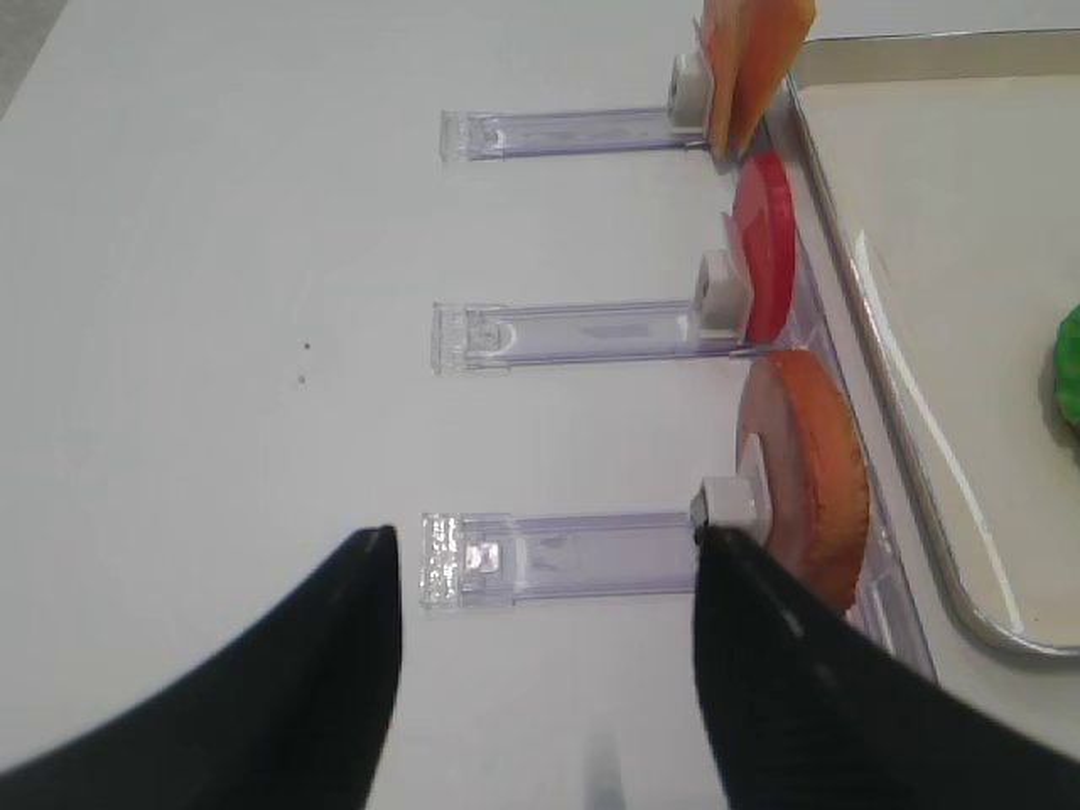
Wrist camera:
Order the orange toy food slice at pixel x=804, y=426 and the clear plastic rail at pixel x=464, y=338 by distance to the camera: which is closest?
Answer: the orange toy food slice
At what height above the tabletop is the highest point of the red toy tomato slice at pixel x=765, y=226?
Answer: about 3.1 inches
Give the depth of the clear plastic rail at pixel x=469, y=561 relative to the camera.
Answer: about 13.1 inches
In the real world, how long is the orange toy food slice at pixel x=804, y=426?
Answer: about 3.3 inches
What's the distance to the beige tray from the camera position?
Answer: about 17.8 inches
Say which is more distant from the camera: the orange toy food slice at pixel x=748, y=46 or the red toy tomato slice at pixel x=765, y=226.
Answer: the orange toy food slice
